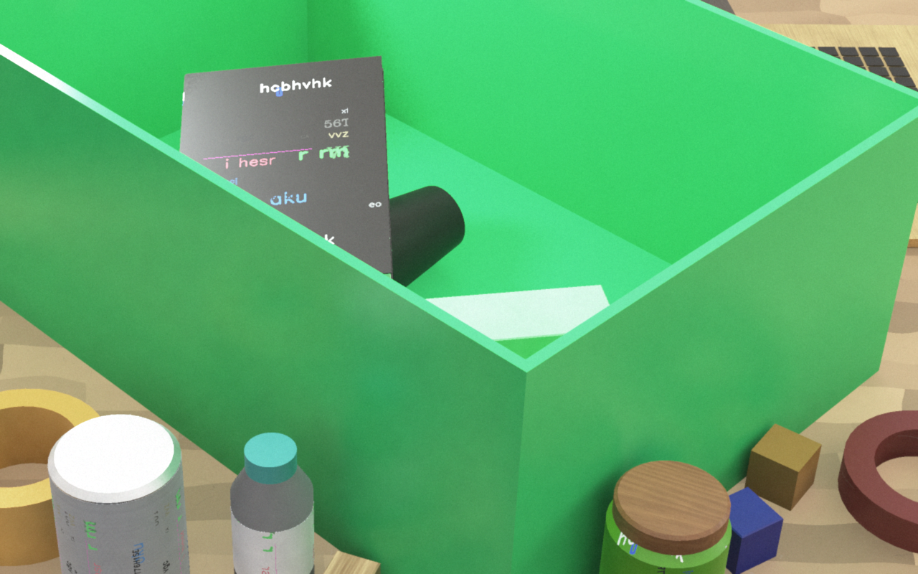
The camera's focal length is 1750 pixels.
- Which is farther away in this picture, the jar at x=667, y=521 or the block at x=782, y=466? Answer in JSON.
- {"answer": "block"}
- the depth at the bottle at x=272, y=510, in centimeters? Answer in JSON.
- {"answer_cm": 99.6}
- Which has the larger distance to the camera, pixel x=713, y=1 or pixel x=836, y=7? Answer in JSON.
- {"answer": "pixel x=836, y=7"}
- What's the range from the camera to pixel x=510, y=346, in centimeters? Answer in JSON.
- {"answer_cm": 113.4}
